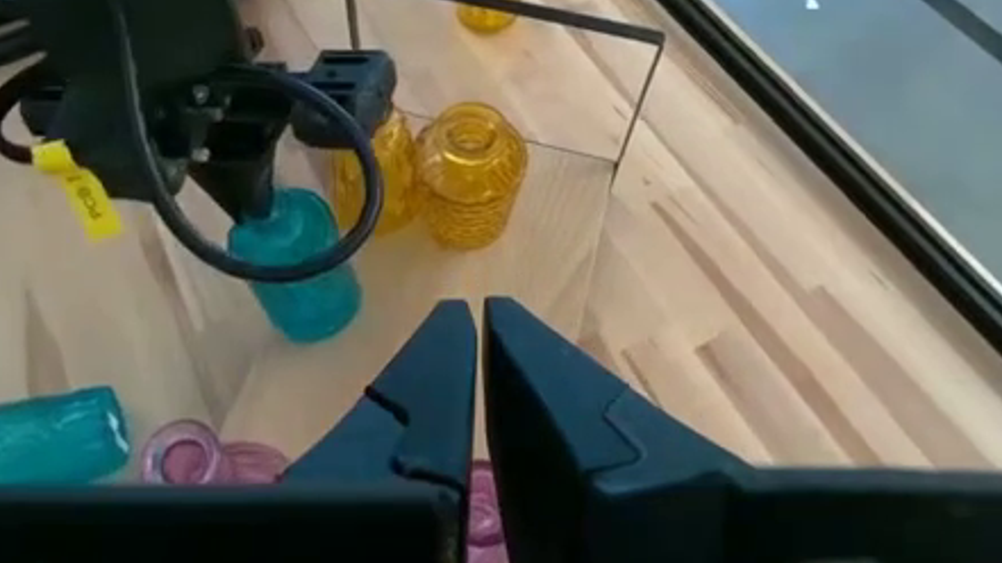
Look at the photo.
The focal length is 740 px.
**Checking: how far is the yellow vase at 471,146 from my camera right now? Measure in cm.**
44.5 cm

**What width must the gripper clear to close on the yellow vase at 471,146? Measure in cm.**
6.5 cm

